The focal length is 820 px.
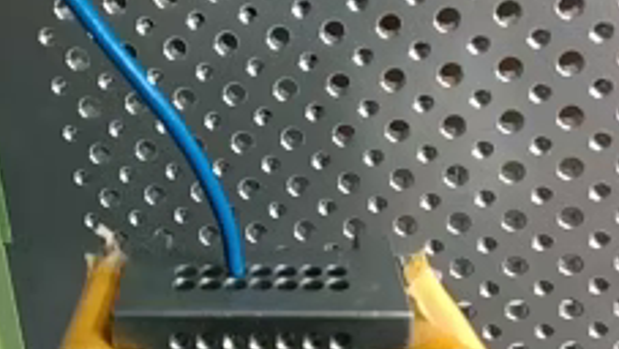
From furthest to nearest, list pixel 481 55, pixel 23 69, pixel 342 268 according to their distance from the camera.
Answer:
pixel 23 69 > pixel 481 55 > pixel 342 268

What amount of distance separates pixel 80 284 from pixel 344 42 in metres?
0.16

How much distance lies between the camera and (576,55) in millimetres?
299

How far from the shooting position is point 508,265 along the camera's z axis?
0.33 metres

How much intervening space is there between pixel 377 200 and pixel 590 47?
95 millimetres

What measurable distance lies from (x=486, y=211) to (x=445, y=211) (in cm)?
1.5

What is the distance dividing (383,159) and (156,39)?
9.8cm

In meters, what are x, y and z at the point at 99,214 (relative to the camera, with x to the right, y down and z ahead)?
(-0.089, 0.017, 0.341)

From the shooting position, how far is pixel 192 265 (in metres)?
0.12

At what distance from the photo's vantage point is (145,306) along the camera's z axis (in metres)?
0.11

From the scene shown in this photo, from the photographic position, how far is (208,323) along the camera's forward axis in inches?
4.32

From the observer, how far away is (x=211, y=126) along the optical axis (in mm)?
321

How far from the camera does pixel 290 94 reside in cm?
31.3

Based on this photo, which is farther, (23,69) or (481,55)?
(23,69)

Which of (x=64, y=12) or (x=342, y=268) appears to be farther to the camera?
(x=64, y=12)

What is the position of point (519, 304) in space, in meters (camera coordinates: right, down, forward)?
(0.084, 0.052, 0.338)

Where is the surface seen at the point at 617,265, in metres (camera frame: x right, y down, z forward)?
(0.117, 0.035, 0.326)

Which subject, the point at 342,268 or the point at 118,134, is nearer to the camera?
the point at 342,268

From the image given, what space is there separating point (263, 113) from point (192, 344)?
213 millimetres

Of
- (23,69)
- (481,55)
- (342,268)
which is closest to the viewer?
(342,268)

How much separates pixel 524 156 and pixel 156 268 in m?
0.22

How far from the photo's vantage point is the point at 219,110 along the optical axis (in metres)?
0.32

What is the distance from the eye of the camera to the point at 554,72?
297 millimetres
